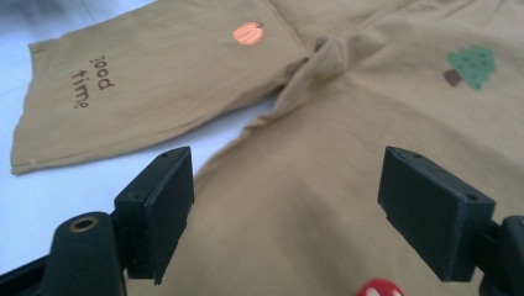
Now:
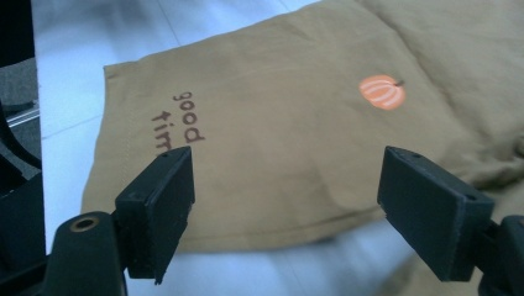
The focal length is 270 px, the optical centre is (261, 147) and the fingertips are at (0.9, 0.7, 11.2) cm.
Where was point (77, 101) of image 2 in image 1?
[6, 75]
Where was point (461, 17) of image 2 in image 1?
out of view
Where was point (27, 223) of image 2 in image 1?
out of view
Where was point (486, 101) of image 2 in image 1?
[320, 29]
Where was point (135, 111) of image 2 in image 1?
[57, 73]
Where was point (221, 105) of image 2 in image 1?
[128, 60]
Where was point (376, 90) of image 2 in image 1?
[243, 33]
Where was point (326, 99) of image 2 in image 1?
[208, 45]
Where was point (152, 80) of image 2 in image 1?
[71, 50]
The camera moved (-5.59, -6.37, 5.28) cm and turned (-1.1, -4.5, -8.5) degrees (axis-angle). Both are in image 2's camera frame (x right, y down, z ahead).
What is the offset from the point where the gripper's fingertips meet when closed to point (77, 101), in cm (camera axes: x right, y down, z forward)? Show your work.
Same point in image 1: (6, 75)
Lens distortion: small
Without the rotation = (6, 75) rotated by (1.1, 4.5, 8.5) degrees = (55, 41)
Disparity in y = 41 - 101 = -60 px
Pixels from centre = 41 - 147 = -106 px
Depth = (focal length × move down - pixels from centre × move ahead) / disparity = (270 × (-6.37) - (-106) × 5.28) / (-60) = (-1719.9 - (-559.68)) / (-60) = -1160.22 / (-60) = 19.3 cm
Right of the camera = (x - centre x) × depth / focal length = (77 - 261) × 19.3 / 270 = -13.2 cm
Down from the camera = (y - centre y) × depth / focal length = (101 - 147) × 19.3 / 270 = -3.3 cm
Offset = (right, down, depth) - fingertips = (-13.2, -3.3, 19.3) - (0.9, 0.7, 11.2) = (-14.1, -4.0, 8.1) cm
Would the fingertips close on that exact spot? no
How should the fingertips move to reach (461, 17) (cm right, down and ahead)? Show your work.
Same point in image 1: out of view, so can't triangulate
Estimated depth ≈ 20.1 cm
Right of the camera ≈ 15.1 cm
Down from the camera ≈ -9.8 cm
Offset = (right, down, depth) - fingertips = (15.1, -9.8, 20.1) - (0.9, 0.7, 11.2) = (14.2, -10.5, 8.9) cm
Would the fingertips close on that exact spot? no
